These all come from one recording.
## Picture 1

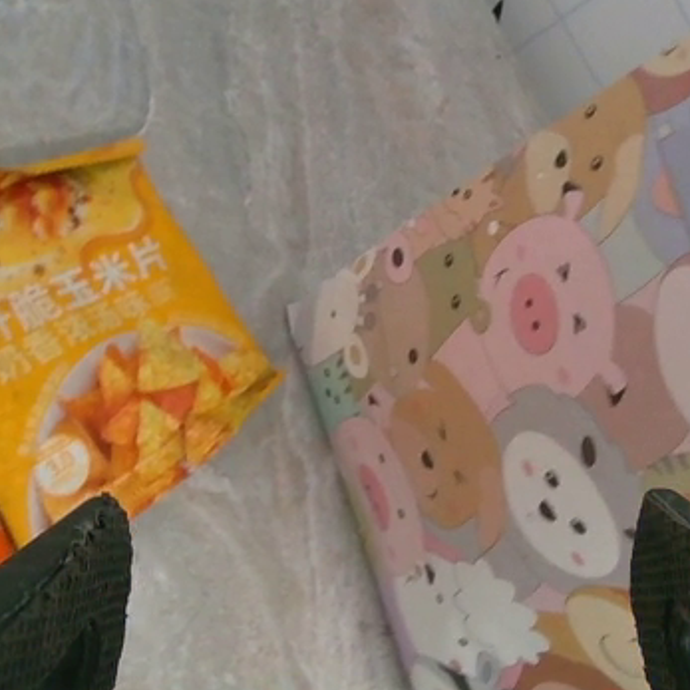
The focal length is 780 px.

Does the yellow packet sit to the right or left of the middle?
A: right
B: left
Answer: B
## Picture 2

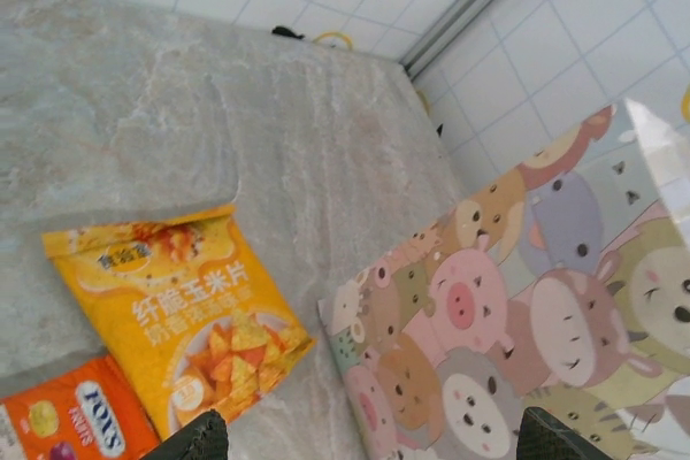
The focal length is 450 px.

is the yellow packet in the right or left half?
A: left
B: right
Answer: A
